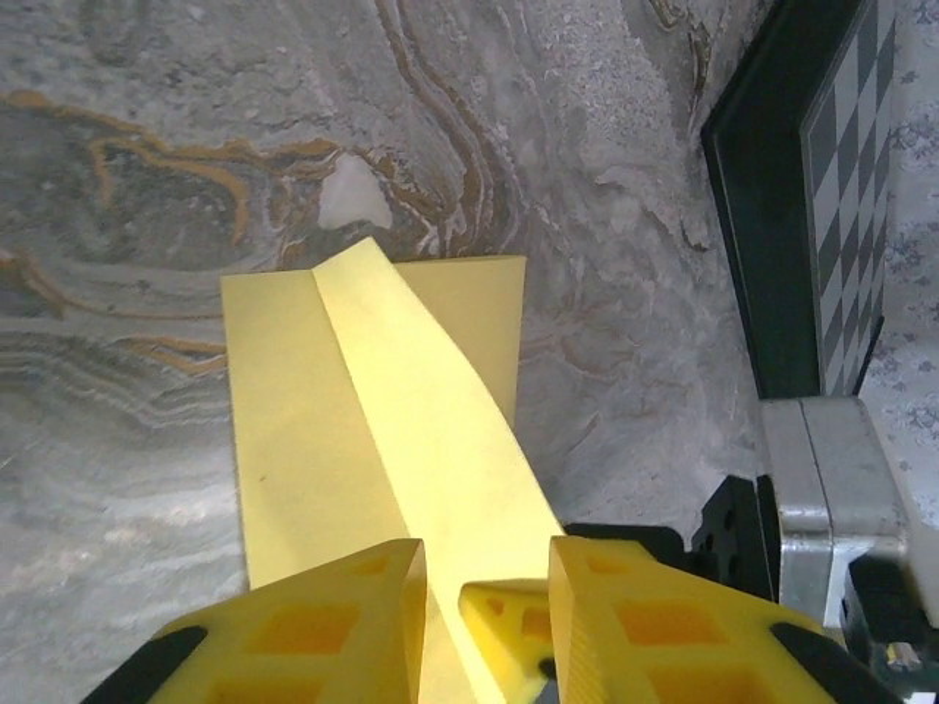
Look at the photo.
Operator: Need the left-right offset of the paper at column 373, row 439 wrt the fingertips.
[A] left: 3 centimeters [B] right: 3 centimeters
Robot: A
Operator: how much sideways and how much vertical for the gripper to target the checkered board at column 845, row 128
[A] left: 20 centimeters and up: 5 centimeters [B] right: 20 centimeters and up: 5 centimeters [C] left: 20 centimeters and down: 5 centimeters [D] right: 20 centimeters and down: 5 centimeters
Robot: B
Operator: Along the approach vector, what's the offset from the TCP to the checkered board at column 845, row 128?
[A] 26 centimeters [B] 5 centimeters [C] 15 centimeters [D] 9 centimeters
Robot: A
